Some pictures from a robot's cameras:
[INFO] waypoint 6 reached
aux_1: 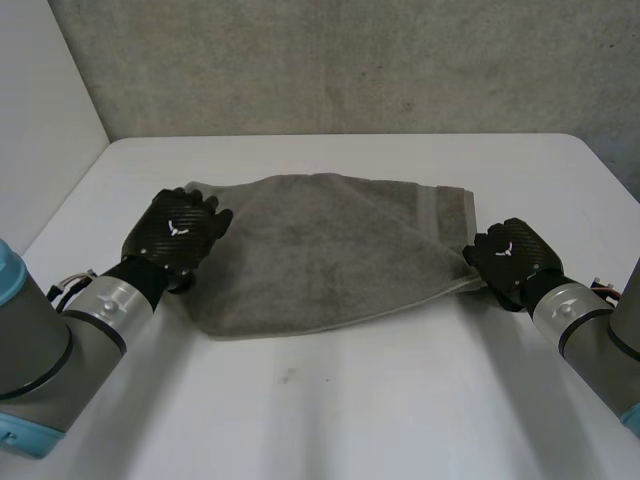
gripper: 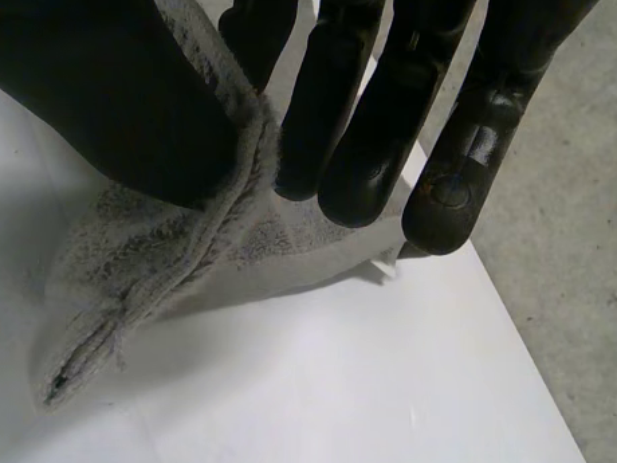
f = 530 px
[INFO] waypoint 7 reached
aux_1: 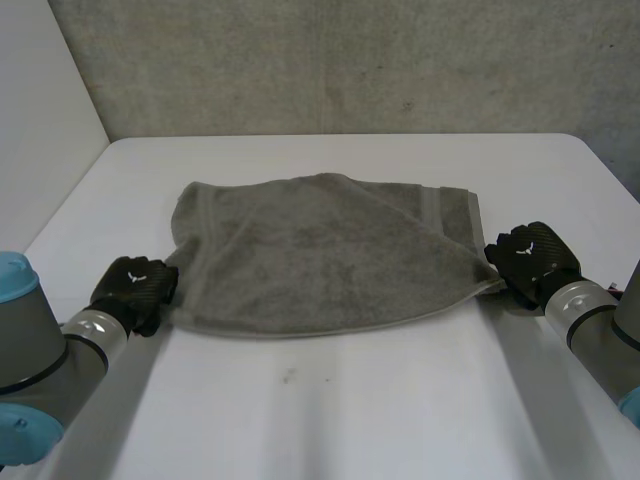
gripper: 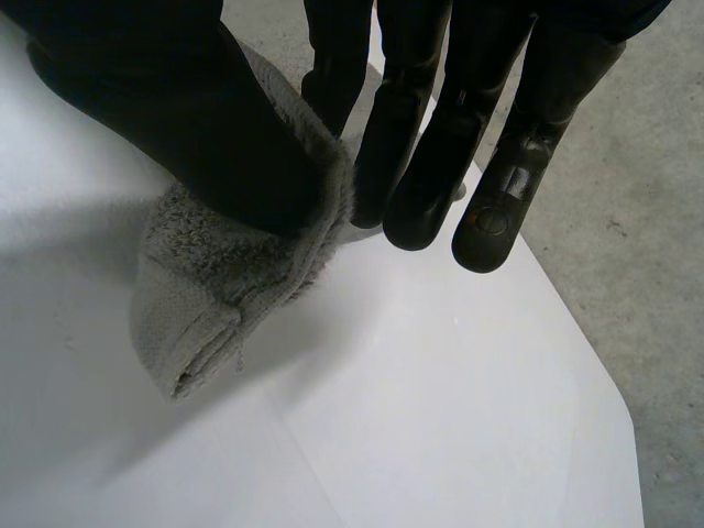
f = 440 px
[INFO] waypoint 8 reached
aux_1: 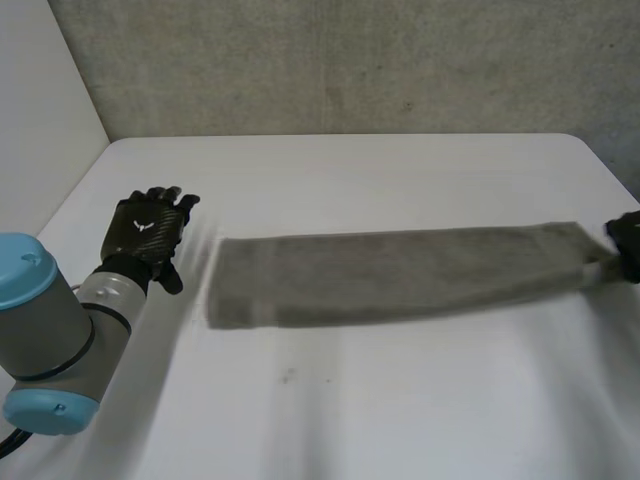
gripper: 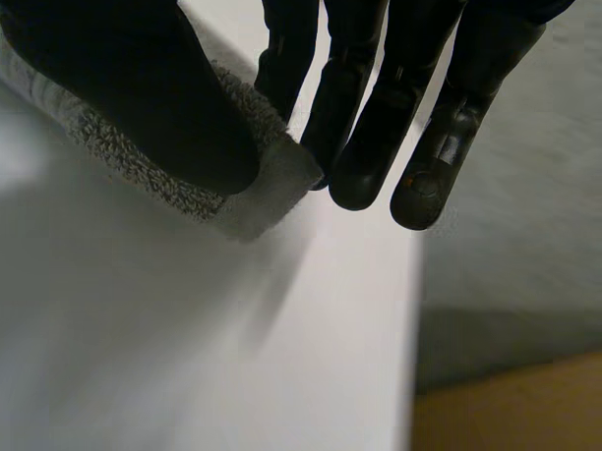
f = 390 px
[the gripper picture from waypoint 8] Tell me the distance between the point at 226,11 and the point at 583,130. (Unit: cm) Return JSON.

{"estimate_cm": 53.5}

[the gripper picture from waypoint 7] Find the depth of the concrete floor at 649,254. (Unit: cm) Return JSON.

{"estimate_cm": 55.4}

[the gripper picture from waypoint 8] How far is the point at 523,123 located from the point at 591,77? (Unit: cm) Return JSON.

{"estimate_cm": 9.6}

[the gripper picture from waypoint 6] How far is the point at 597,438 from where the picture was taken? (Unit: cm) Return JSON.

{"estimate_cm": 60.3}

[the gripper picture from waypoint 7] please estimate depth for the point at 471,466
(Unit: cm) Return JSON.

{"estimate_cm": 23.6}

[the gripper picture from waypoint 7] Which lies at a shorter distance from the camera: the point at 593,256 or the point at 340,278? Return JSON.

{"estimate": "point at 340,278"}

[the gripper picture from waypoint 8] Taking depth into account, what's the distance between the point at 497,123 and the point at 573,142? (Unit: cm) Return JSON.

{"estimate_cm": 11.2}

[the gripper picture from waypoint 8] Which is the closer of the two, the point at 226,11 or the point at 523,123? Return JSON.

{"estimate": "point at 226,11"}

